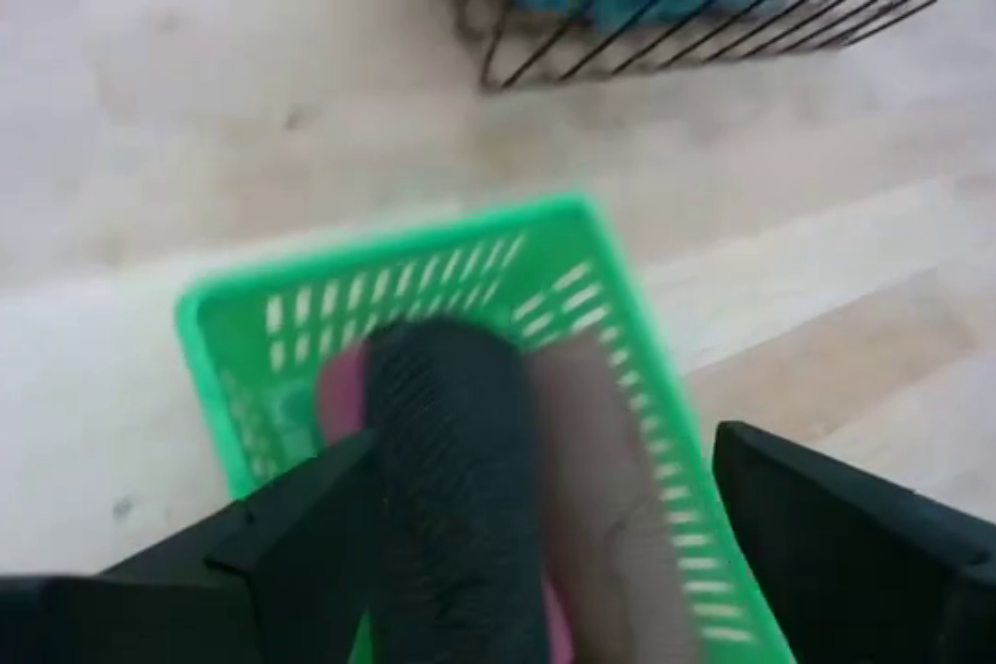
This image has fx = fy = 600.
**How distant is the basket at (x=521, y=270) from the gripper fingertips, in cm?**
8.2

